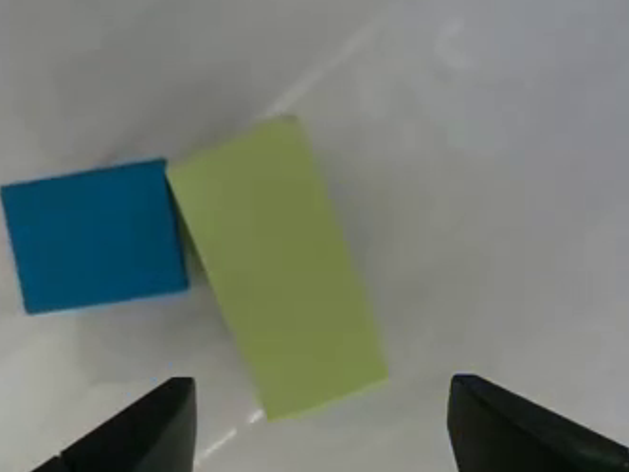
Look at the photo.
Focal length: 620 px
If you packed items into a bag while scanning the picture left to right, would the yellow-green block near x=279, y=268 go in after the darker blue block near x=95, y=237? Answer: yes
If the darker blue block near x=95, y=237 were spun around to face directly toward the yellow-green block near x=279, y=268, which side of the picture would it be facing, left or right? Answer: right
